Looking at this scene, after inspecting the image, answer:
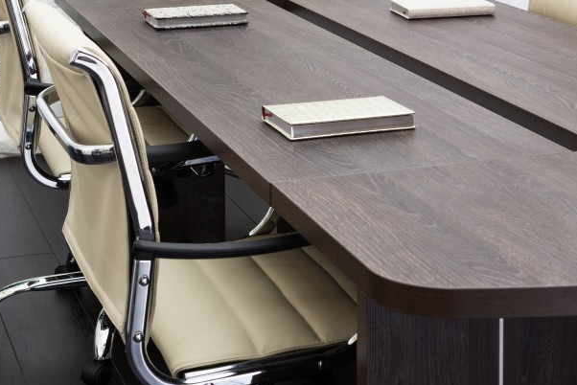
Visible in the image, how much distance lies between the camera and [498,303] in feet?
4.13

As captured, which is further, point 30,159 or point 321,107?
point 30,159

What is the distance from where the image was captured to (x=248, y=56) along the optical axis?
2439 millimetres

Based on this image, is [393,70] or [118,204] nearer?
[118,204]

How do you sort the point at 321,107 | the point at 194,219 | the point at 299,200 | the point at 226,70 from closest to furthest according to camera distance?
the point at 299,200
the point at 321,107
the point at 226,70
the point at 194,219

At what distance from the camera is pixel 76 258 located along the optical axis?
1965 mm

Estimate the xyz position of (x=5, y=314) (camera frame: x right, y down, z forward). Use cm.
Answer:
(-72, 31, 294)

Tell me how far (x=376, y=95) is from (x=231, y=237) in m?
1.44

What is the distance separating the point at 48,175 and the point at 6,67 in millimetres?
396

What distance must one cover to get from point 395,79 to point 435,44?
0.34m

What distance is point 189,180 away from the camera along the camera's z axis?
2.98 m

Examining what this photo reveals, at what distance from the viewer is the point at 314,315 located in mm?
1752

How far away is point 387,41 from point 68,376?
3.40 feet

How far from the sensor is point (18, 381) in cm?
257

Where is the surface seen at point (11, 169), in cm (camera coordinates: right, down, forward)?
(-100, -8, 420)

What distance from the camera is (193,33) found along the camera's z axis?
269 cm

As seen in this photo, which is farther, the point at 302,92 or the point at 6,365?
the point at 6,365

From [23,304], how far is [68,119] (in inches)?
52.4

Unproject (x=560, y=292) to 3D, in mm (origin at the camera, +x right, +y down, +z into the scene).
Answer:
(292, 107, 1253)

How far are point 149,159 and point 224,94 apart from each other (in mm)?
224

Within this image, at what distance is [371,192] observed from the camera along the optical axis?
1573mm

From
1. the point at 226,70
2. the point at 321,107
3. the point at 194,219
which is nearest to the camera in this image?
the point at 321,107

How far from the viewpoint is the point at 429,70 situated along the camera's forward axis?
2340 mm
